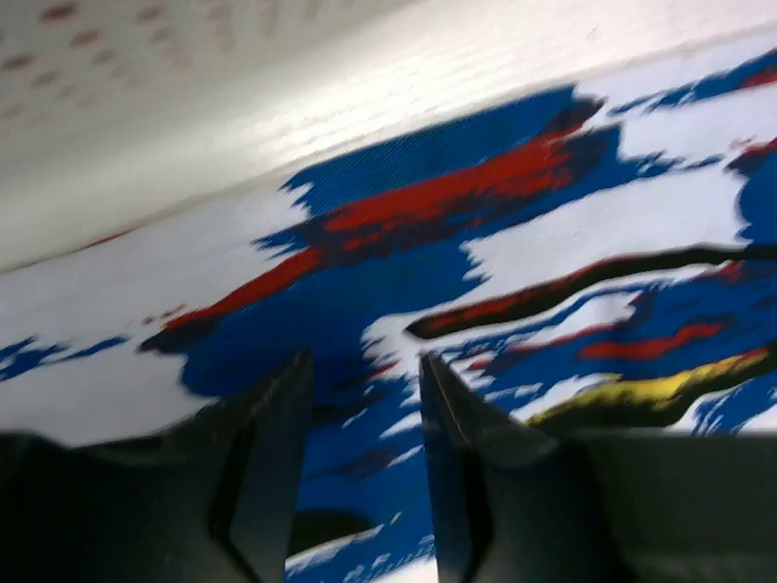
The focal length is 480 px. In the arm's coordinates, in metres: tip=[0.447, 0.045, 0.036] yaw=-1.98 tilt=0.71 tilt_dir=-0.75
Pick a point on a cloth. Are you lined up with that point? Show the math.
Cloth: pixel (400, 231)
Spot straight below the gripper: (351, 334)
Error right in the image ≈ 0.017 m
Error up in the image ≈ 0.034 m
Image right, in the arm's axes = (cos(yaw), sin(yaw)) = (cos(-1.98), sin(-1.98)) = (-0.398, -0.917)
Image up, in the arm's axes = (-sin(yaw), cos(yaw)) = (0.917, -0.398)
Move = error right · image right + error up · image up = 0.017 · (-0.398, -0.917) + 0.034 · (0.917, -0.398) = (0.024, -0.029) m
Target = tip + move = (0.447, 0.045) + (0.024, -0.029) = (0.471, 0.016) m
Length of the move = √(0.024² + (-0.029)²) = 0.038 m
Lined up (within 0.02 m)? 0.038 ≥ 0.02, so no
